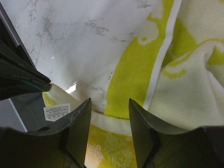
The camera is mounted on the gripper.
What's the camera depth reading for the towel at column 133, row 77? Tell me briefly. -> It's roughly 6 inches from the lens.
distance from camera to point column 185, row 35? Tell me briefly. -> Close to 6 inches.
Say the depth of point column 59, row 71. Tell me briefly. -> 9 inches.
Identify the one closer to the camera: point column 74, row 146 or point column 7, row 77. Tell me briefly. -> The closer one is point column 74, row 146.
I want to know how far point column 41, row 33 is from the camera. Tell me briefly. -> It's about 9 inches away.
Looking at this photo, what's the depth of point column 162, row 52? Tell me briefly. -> About 5 inches.
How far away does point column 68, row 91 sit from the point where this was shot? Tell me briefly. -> It's about 9 inches away.
